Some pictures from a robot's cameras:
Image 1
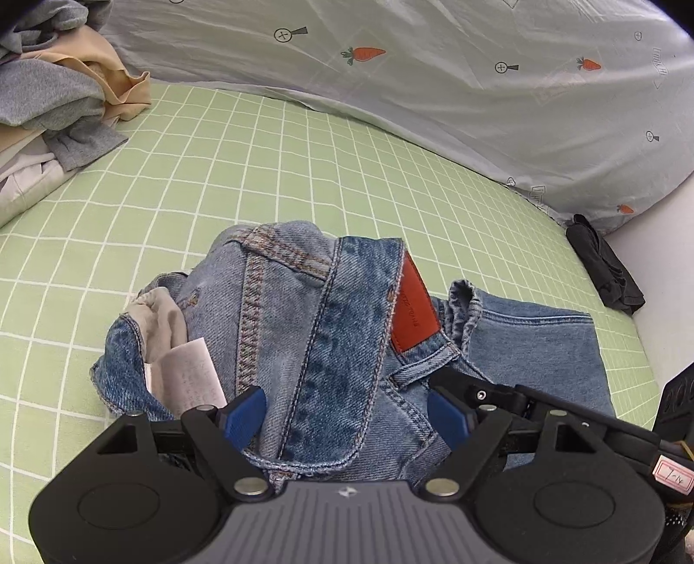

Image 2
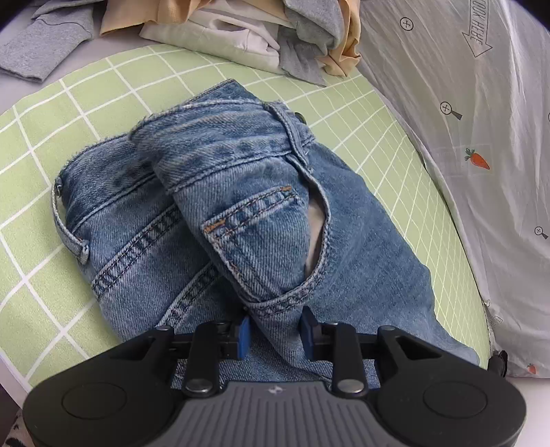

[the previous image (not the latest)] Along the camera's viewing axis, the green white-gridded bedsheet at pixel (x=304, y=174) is 35 centimetres out.
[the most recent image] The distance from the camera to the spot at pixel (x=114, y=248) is 11 centimetres.
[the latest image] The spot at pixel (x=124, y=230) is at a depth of 11 centimetres.
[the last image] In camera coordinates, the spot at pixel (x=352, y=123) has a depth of 32 centimetres.
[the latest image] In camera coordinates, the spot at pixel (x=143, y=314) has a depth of 11 centimetres.
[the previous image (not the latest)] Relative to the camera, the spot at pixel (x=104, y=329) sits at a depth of 18 centimetres.
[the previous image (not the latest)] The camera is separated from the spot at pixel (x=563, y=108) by 46 centimetres.
